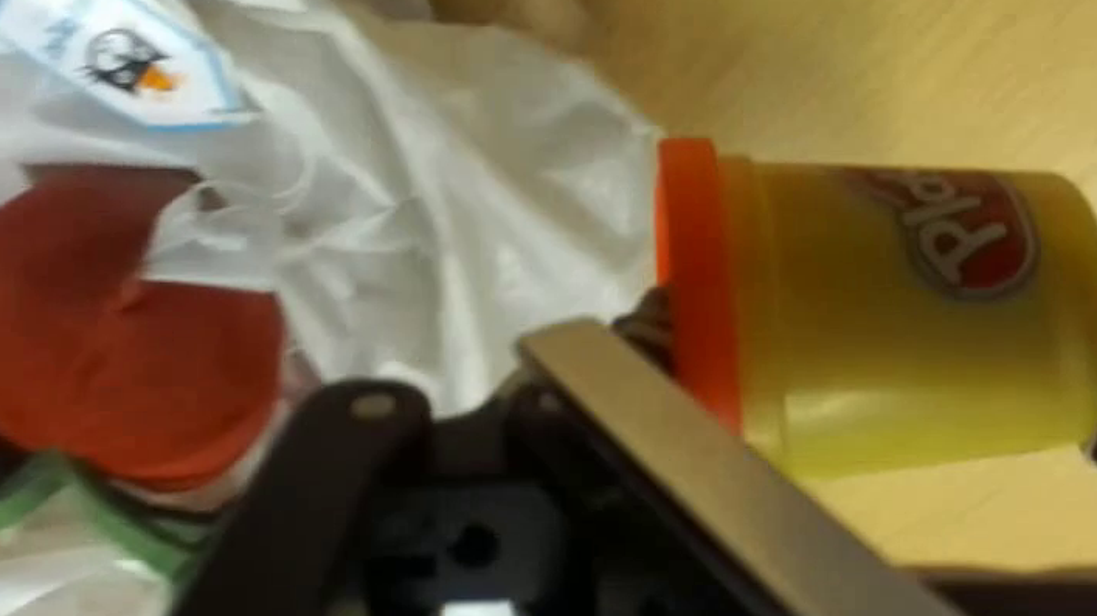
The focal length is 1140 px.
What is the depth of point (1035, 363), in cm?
13.1
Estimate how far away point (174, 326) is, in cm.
27.9
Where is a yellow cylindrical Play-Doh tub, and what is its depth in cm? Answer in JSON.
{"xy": [917, 312], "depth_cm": 13.0}
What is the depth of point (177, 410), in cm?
27.9
